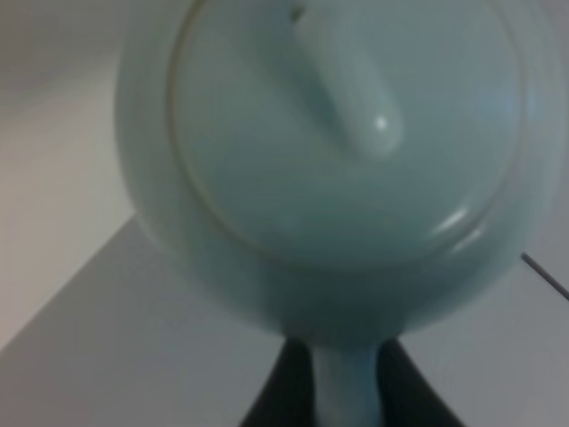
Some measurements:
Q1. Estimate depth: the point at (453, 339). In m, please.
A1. approximately 0.370 meters

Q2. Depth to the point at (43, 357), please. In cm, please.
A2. approximately 33.8 centimeters

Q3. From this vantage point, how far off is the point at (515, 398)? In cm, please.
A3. approximately 36.0 centimeters

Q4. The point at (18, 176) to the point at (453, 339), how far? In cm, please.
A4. approximately 24.2 centimeters

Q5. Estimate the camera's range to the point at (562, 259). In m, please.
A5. approximately 0.358 meters

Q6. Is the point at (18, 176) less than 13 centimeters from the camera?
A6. no

